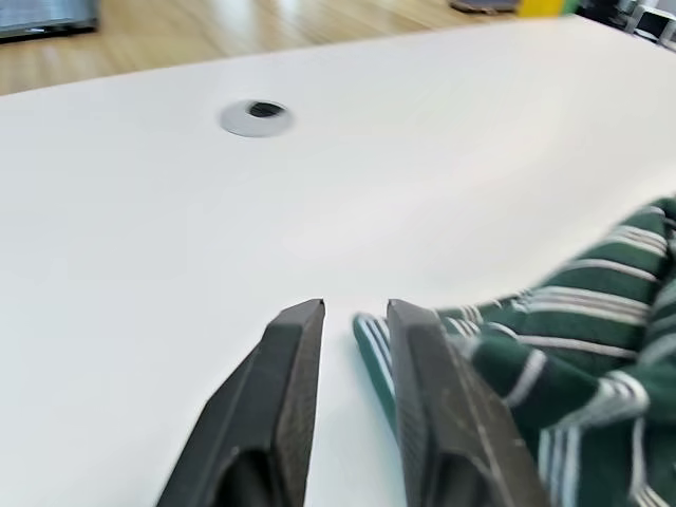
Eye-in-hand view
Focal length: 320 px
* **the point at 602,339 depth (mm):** 141
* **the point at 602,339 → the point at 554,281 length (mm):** 34
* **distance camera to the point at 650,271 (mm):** 165
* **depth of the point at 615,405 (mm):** 93
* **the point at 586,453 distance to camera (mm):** 105
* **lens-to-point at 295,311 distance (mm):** 74
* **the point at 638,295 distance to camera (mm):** 155
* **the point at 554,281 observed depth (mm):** 163
